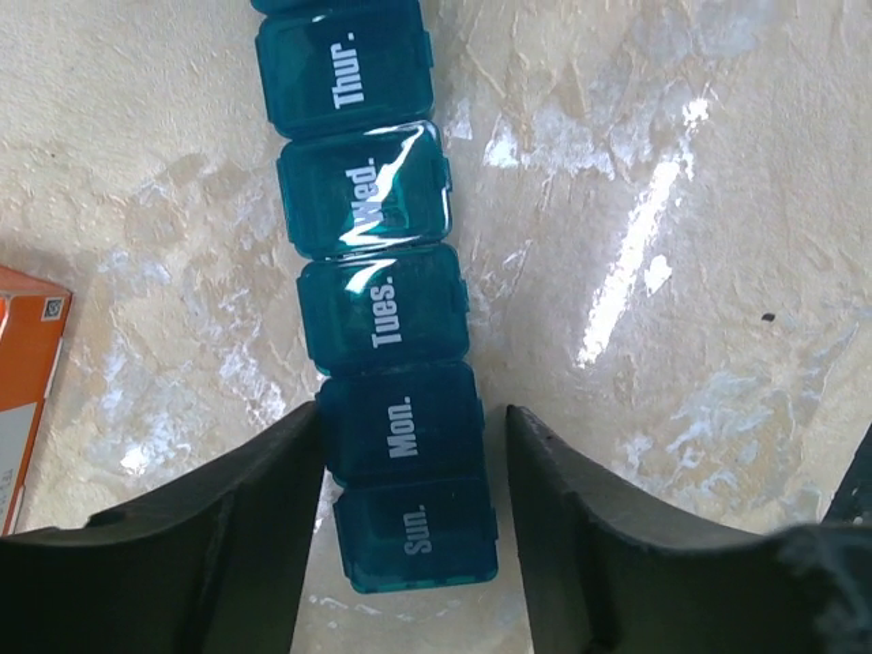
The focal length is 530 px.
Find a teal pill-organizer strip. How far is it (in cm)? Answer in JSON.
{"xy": [361, 191], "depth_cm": 12.5}
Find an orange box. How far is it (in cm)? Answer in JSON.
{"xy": [34, 305], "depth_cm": 14.4}
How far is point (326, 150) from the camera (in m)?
0.125
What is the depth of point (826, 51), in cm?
13.7
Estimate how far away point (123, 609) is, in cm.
5.5
